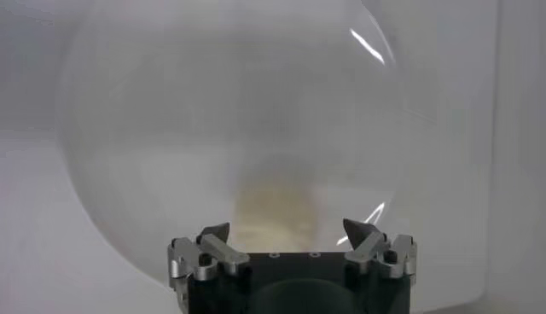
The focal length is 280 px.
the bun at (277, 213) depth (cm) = 28.3
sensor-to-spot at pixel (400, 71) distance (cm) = 30.7
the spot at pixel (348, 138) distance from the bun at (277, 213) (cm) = 10.8
